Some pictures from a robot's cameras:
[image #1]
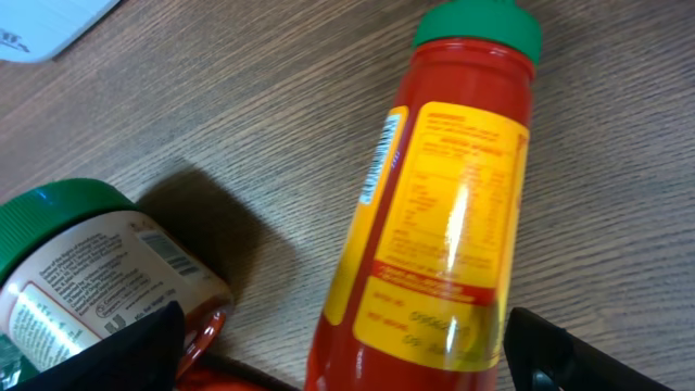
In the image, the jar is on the left.
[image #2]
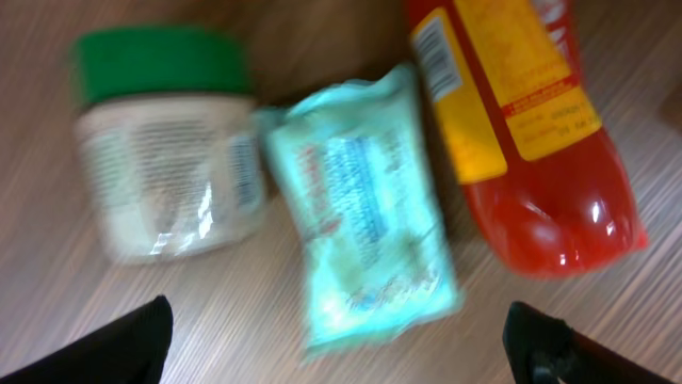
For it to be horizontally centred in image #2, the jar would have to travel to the right.
